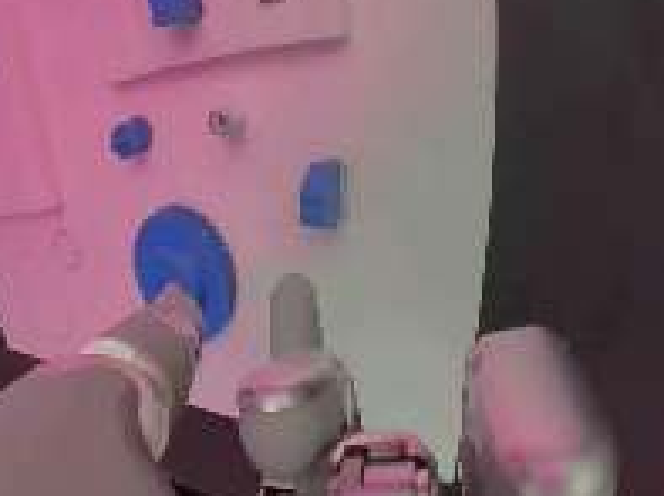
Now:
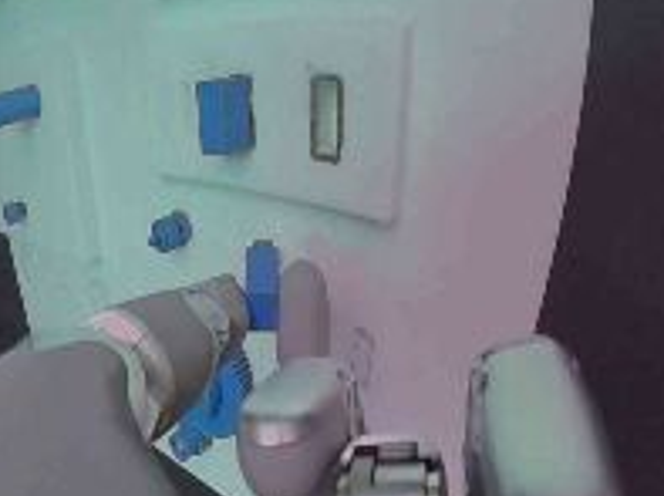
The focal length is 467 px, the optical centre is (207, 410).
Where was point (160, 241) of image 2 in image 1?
[121, 146]
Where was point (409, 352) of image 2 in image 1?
[382, 166]
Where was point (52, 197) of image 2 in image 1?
[7, 157]
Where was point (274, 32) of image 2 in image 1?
out of view
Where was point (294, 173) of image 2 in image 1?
[245, 23]
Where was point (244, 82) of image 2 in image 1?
out of view
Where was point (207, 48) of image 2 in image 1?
out of view
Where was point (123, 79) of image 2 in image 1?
[67, 8]
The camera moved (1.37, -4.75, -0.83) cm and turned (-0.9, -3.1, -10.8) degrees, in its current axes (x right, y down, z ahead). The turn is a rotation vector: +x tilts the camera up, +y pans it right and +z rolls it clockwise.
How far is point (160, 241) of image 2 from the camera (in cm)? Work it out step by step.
Same point in image 1: (121, 146)
Lens distortion: too large to triangulate
Estimated depth ≈ 22.4 cm
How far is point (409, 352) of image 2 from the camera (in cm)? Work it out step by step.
Same point in image 1: (382, 166)
Lens distortion: too large to triangulate
Estimated depth ≈ 17.3 cm
